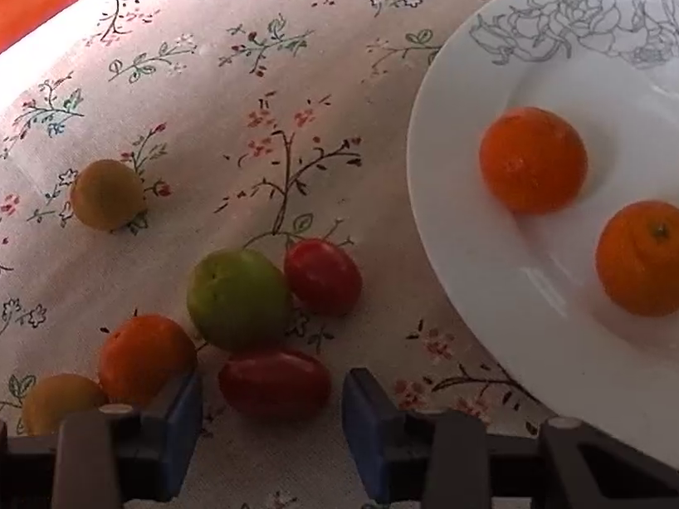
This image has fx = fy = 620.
If this photo were rotated a quarter turn anticlockwise, which part would the green fruit located at [237, 298] end up in, top or bottom?
Bottom

If you stood behind the camera looking the way it points, which hand would be on the side of the green fruit located at [237, 298]: right or left?
Left

